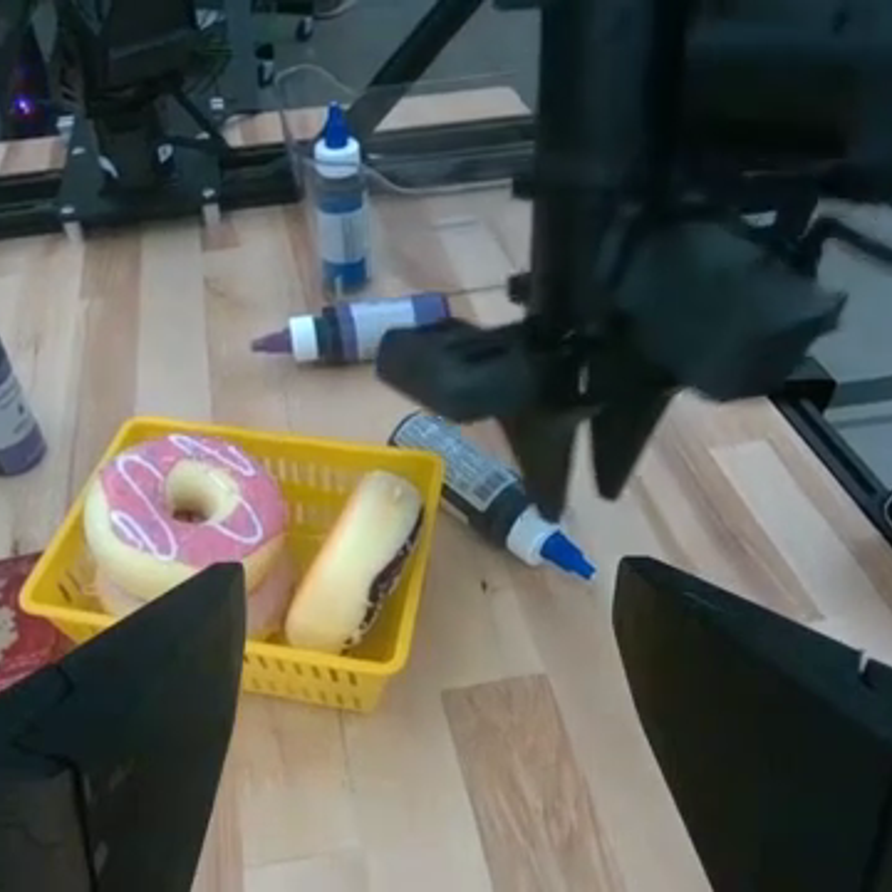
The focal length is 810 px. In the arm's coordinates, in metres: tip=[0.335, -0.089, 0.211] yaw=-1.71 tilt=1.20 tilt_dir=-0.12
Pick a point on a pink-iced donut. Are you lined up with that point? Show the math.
Pink-iced donut: at (189, 511)
Spot straight below the gripper: below the image
Offset right in the image ~ -0.094 m
Offset up in the image ~ 0.173 m
Image right, in the arm's axes = (cos(yaw), sin(yaw)) = (cos(-1.71), sin(-1.71)) = (-0.139, -0.990)
Image up, in the arm's axes = (-sin(yaw), cos(yaw)) = (0.990, -0.139)
Move = offset right * image right + offset up * image up = -0.094 * (-0.139, -0.990) + 0.173 * (0.990, -0.139) = (0.184, 0.069) m
Target = tip + move = (0.335, -0.089) + (0.184, 0.069) = (0.519, -0.020) m
Distance to move = sqrt(0.184**2 + 0.069**2) = 0.197 m
Lined up (within 0.02 m)? 0.197 >= 0.02, so no
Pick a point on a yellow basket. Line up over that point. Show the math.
Yellow basket: at (315, 467)
Spot straight below the gripper: below the image
Offset right in the image ~ -0.042 m
Offset up in the image ~ 0.206 m
Image right, in the arm's axes = (cos(yaw), sin(yaw)) = (cos(-1.71), sin(-1.71)) = (-0.139, -0.990)
Image up, in the arm's axes = (-sin(yaw), cos(yaw)) = (0.990, -0.139)
Move = offset right * image right + offset up * image up = -0.042 * (-0.139, -0.990) + 0.206 * (0.990, -0.139) = (0.210, 0.013) m
Target = tip + move = (0.335, -0.089) + (0.210, 0.013) = (0.545, -0.076) m
Distance to move = sqrt(0.210**2 + 0.013**2) = 0.210 m
Lined up before moving (within 0.02 m)? 0.210 >= 0.02, so no
